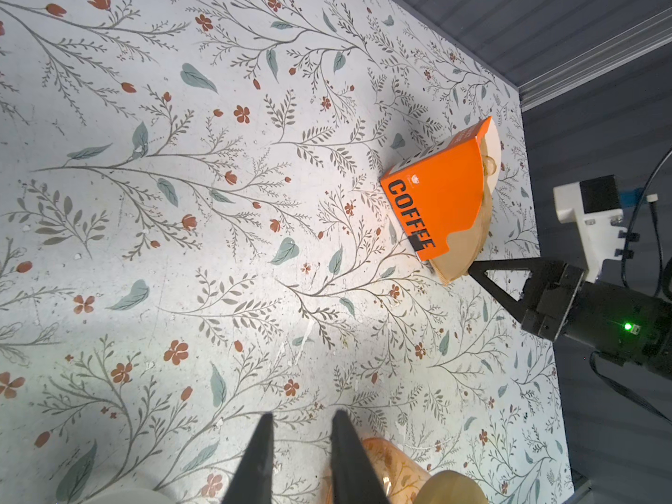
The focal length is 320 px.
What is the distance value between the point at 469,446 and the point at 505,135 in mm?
503

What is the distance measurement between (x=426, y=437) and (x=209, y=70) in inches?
16.75

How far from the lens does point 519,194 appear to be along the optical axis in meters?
0.629

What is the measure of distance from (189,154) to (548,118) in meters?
0.765

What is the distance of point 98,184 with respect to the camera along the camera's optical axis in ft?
0.671

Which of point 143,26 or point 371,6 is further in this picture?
point 371,6

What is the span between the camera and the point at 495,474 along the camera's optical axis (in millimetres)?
454

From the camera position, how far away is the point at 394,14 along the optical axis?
460 millimetres

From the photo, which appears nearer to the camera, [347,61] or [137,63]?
[137,63]

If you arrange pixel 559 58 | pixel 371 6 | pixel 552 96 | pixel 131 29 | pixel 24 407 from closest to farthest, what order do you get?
1. pixel 24 407
2. pixel 131 29
3. pixel 371 6
4. pixel 559 58
5. pixel 552 96

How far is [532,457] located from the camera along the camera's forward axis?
1.707ft

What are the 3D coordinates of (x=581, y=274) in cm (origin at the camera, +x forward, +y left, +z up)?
(29.0, -20.4, -1.7)

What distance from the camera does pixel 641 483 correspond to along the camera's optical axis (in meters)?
0.589

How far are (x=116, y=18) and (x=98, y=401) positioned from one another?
26.2 cm

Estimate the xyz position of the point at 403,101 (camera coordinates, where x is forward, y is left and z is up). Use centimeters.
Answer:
(44.5, -9.0, 19.3)

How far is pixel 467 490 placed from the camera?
0.819 ft

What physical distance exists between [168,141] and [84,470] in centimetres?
21.9

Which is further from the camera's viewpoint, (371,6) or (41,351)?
(371,6)

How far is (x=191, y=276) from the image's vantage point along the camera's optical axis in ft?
0.777

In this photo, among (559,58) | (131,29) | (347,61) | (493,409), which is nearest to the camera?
(131,29)

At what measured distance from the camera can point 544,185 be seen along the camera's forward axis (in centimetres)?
72.1

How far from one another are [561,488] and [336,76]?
69.1 centimetres

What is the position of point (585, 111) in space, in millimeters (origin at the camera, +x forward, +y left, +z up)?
(679, -485, 260)
